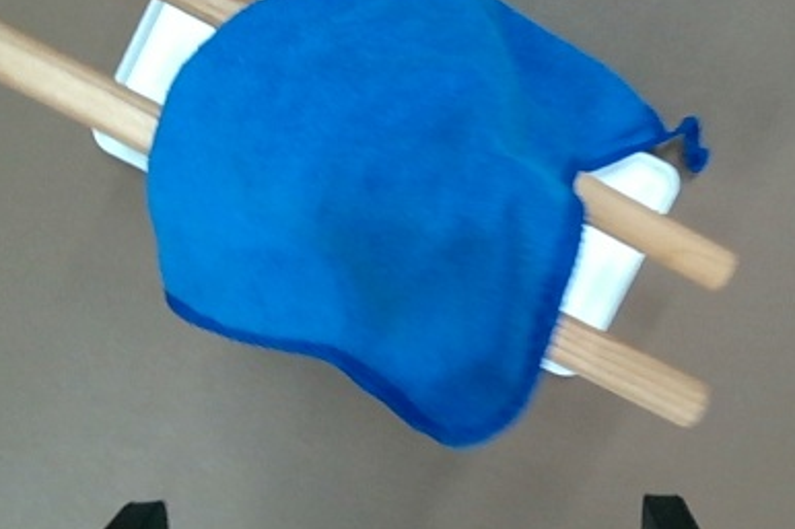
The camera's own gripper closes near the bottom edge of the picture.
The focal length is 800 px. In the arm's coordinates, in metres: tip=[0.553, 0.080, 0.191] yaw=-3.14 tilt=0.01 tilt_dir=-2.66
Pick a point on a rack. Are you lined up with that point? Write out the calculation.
Rack: at (21, 50)
Where the gripper would land: (435, 314)
Error right in the picture ≈ -0.106 m
Error up in the picture ≈ 0.104 m
Picture right, in the arm's axes = (cos(yaw), sin(yaw)) = (cos(-3.14), sin(-3.14)) = (-1.000, -0.002)
Picture up, in the arm's axes = (-sin(yaw), cos(yaw)) = (0.002, -1.000)
Move = error right * picture right + error up * picture up = -0.106 * (-1.000, -0.002) + 0.104 * (0.002, -1.000) = (0.106, -0.104) m
New position = tip + move = (0.553, 0.080) + (0.106, -0.104) = (0.659, -0.024) m
Length of the move = sqrt(0.106^2 + (-0.104)^2) = 0.148 m
Lined up (within 0.02 m)? 0.148 >= 0.02, so no
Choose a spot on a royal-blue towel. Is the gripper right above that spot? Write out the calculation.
Royal-blue towel: at (361, 196)
Where the gripper would land: (435, 314)
Error right in the picture ≈ -0.012 m
Error up in the picture ≈ 0.064 m
Picture right, in the arm's axes = (cos(yaw), sin(yaw)) = (cos(-3.14), sin(-3.14)) = (-1.000, -0.002)
Picture up, in the arm's axes = (-sin(yaw), cos(yaw)) = (0.002, -1.000)
Move = error right * picture right + error up * picture up = -0.012 * (-1.000, -0.002) + 0.064 * (0.002, -1.000) = (0.012, -0.064) m
New position = tip + move = (0.553, 0.080) + (0.012, -0.064) = (0.565, 0.016) m
Length of the move = sqrt(0.012^2 + (-0.064)^2) = 0.065 m
Lined up (within 0.02 m)? 0.065 >= 0.02, so no
